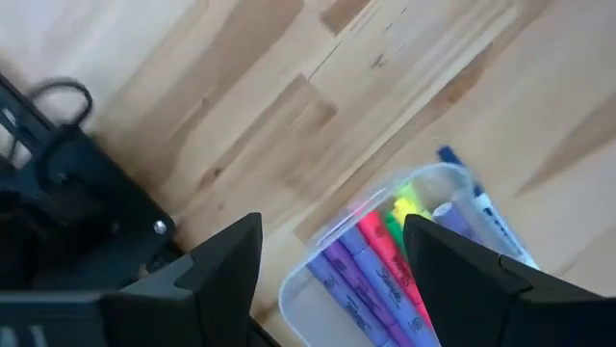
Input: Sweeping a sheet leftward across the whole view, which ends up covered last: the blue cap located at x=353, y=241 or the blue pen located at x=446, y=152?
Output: the blue cap
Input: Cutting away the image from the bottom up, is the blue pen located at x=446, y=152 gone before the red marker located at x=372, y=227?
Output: no
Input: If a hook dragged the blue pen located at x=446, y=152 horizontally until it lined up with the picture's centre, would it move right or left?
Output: left
